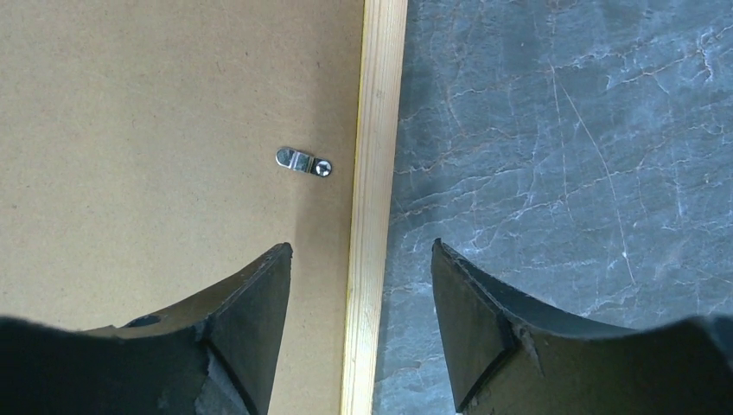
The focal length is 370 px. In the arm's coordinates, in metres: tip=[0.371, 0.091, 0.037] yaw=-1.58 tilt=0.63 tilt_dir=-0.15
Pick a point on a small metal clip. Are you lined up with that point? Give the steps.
Small metal clip: pixel (294, 159)
Spot straight below the gripper: (356, 232)
Gap right in the image ≈ -0.026 m
Gap up in the image ≈ 0.034 m
Image right, in the arm's axes = (cos(yaw), sin(yaw)) = (cos(-1.58), sin(-1.58)) = (-0.009, -1.000)
Image up, in the arm's axes = (-sin(yaw), cos(yaw)) = (1.000, -0.009)
Move = gap right × image right + gap up × image up = -0.026 × (-0.009, -1.000) + 0.034 × (1.000, -0.009) = (0.034, 0.026) m
New position = tip + move = (0.371, 0.091) + (0.034, 0.026) = (0.405, 0.117) m
Length of the move = √(0.034² + 0.026²) = 0.043 m
Lined up (within 0.02 m)? 0.043 ≥ 0.02, so no
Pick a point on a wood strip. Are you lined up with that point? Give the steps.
Wood strip: pixel (385, 88)
Spot straight below the gripper: (356, 232)
Gap right in the image ≈ 0.012 m
Gap up in the image ≈ 0.062 m
Image right, in the arm's axes = (cos(yaw), sin(yaw)) = (cos(-1.58), sin(-1.58)) = (-0.009, -1.000)
Image up, in the arm's axes = (-sin(yaw), cos(yaw)) = (1.000, -0.009)
Move = gap right × image right + gap up × image up = 0.012 × (-0.009, -1.000) + 0.062 × (1.000, -0.009) = (0.062, -0.013) m
New position = tip + move = (0.371, 0.091) + (0.062, -0.013) = (0.433, 0.078) m
Length of the move = √(0.062² + (-0.013)²) = 0.063 m
Lined up (within 0.02 m)? 0.063 ≥ 0.02, so no
